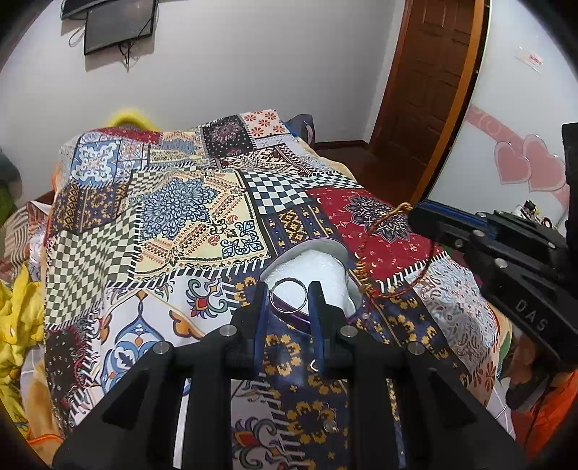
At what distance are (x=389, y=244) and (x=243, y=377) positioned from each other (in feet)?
0.857

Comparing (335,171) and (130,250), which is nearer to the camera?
(130,250)

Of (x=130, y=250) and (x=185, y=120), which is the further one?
(x=185, y=120)

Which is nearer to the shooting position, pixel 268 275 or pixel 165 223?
pixel 268 275

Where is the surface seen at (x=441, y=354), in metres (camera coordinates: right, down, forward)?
(0.159, 0.126, 0.166)

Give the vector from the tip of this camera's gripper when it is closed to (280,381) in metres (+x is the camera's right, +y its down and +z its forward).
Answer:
(-0.008, 0.092, 0.028)

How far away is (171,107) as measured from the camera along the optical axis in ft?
3.268

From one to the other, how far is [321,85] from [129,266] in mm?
1704

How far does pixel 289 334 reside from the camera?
0.195 m

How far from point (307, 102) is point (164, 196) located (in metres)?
1.514

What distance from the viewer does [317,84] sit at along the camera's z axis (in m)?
1.372

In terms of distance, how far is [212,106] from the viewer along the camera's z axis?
1.137m

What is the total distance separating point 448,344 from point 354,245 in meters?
0.173

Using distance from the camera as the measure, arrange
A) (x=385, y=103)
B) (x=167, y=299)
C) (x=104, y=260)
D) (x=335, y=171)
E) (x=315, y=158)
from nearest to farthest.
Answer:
(x=167, y=299), (x=104, y=260), (x=335, y=171), (x=315, y=158), (x=385, y=103)

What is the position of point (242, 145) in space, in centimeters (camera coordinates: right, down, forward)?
(-13.7, -25.5, 60.1)

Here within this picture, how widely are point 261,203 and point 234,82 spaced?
47.25 inches

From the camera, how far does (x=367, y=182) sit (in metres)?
1.628

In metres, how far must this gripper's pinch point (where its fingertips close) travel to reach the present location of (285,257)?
0.097

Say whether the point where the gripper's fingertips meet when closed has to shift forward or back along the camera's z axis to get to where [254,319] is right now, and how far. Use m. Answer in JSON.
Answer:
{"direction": "back", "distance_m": 0.043}

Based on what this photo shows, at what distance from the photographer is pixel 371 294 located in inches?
8.83

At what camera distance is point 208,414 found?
0.134ft

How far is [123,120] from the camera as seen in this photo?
0.850 m

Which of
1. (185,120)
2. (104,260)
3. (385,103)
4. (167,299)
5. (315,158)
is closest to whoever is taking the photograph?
(167,299)

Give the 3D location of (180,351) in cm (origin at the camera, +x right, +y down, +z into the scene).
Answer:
(-4.0, 4.3, 6.6)

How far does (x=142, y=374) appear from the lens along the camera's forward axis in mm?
50

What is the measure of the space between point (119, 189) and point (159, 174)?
0.331ft

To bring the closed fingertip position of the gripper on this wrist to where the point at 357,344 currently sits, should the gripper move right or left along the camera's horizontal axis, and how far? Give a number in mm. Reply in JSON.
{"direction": "right", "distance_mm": 24}
